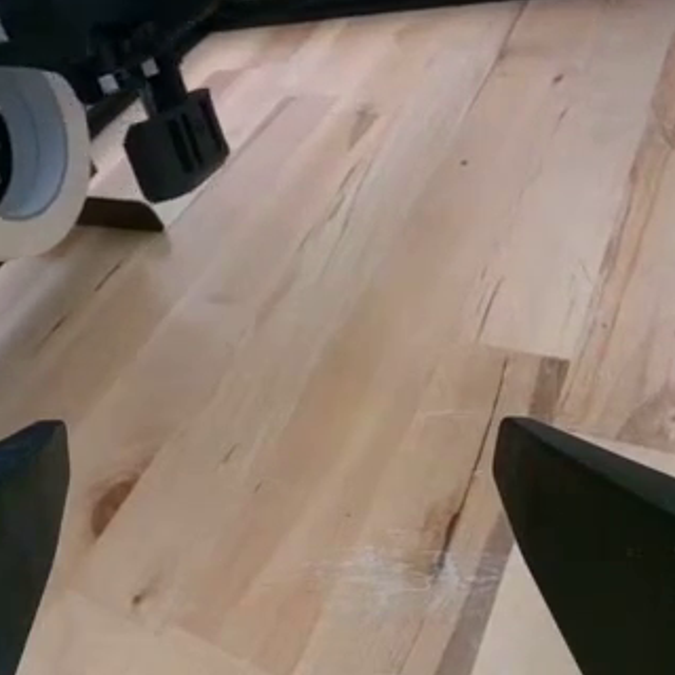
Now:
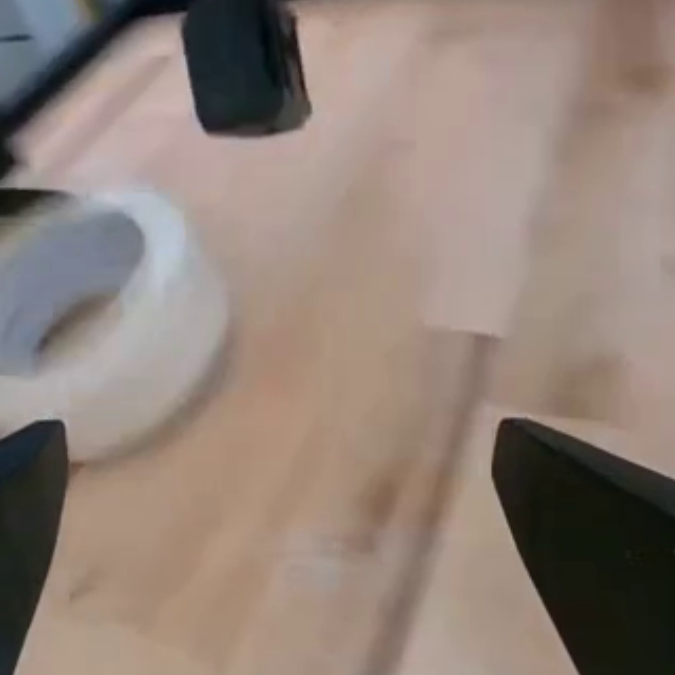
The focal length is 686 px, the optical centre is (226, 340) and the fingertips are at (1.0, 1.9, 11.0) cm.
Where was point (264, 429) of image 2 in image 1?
[323, 446]
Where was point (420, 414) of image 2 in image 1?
[484, 438]
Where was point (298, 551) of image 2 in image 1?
[360, 569]
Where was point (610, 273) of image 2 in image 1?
out of view
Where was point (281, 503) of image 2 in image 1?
[342, 520]
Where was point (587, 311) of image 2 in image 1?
[665, 340]
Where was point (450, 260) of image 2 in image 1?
[518, 281]
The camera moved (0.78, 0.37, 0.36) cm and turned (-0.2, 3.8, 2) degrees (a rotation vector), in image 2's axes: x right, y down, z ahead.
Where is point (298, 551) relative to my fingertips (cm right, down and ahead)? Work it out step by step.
Match in image 1: (360, 569)
Lens distortion: small
Without the rotation = (360, 569) rotated by (0.2, -3.8, -2) degrees = (321, 560)
Parallax in x = 321 - 298 = 23 px
Pixels from centre = 321 - 226 = 95 px
Depth = (focal length * move right - pixels from centre * move ahead) / parallax = (686 * 0.78 - 95 * 0.36) / 23 = (535.08 - 34.2) / 23 = 500.88 / 23 = 21.8 cm
Right of the camera = (x - centre x) * depth / focal length = (298 - 226) * 21.8 / 686 = 2.3 cm
Down from the camera = (y - centre y) * depth / focal length = (551 - 340) * 21.8 / 686 = 6.7 cm
From the fingertips = (right, down, depth) - fingertips = (2.3, 6.7, 21.8) - (1.0, 1.9, 11.0) = (1.3, 4.8, 10.8) cm
Would closing now pinch that exact spot? no
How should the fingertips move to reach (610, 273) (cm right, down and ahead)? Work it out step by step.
Match in image 1: out of view, so can't triangulate
Depth: about 25.1 cm
Right of the camera: about 14.2 cm
Down from the camera: about -2.5 cm
From the fingertips = (right, down, depth) - fingertips = (14.2, -2.5, 25.1) - (1.0, 1.9, 11.0) = (13.2, -4.4, 14.1) cm
Would closing now pinch that exact spot? no
